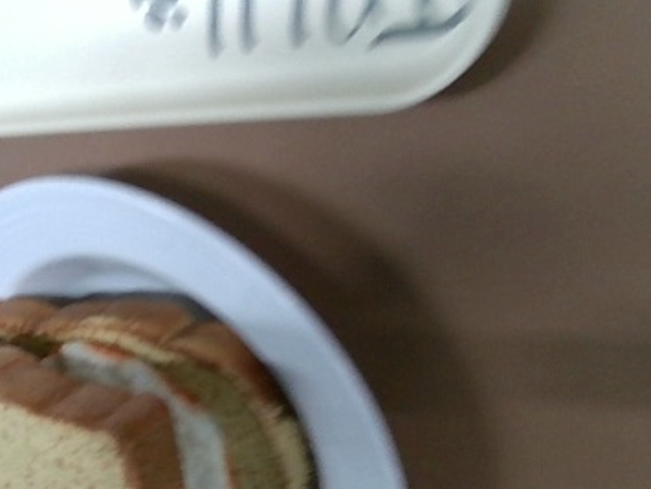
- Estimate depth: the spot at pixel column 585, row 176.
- About 19.3 centimetres
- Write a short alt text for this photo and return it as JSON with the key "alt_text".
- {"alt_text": "A sandwich-like food item on a round white plate, beside a pale tray with dark lettering on a brown surface"}
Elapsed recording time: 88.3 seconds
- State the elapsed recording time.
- The elapsed recording time is 88.3 seconds.
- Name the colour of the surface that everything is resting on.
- The surface is brown.
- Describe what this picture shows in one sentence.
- A slightly blurry view from above shows part of a round white plate holding what looks like a sandwich, with the edge of a pale tray with dark markings nearby on a brown surface.
